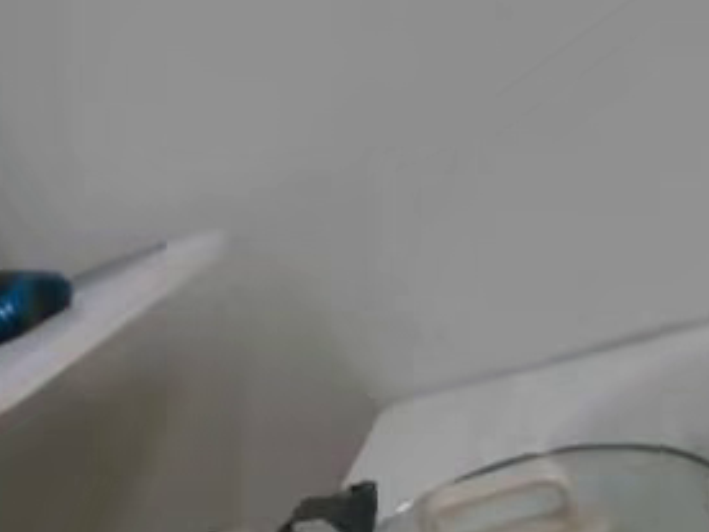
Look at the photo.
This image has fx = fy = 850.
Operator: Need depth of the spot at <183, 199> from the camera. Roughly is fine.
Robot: Roughly 81 cm.
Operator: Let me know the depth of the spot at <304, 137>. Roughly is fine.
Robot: Roughly 77 cm.
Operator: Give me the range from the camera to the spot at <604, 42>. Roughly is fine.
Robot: Roughly 67 cm.
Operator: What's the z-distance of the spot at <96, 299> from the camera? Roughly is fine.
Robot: Roughly 59 cm.
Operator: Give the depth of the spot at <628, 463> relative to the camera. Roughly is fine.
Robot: Roughly 54 cm.
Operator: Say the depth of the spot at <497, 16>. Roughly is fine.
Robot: Roughly 69 cm.
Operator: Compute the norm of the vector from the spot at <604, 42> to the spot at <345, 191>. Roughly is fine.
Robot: Roughly 26 cm.
